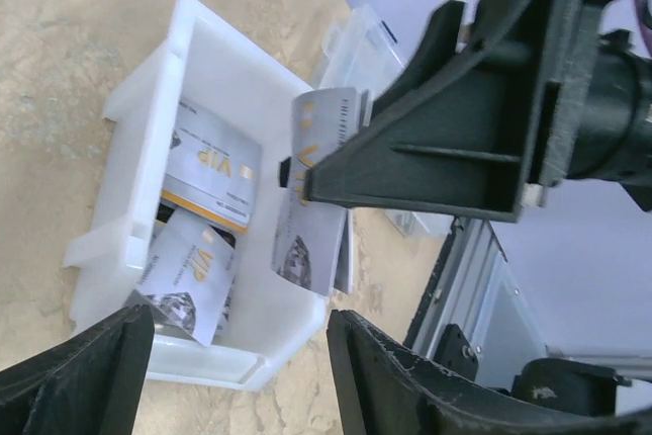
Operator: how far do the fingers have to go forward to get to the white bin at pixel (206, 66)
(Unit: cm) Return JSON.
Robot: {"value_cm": 15.4}
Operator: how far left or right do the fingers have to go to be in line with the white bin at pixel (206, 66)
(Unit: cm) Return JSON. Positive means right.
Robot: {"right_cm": -2.3}
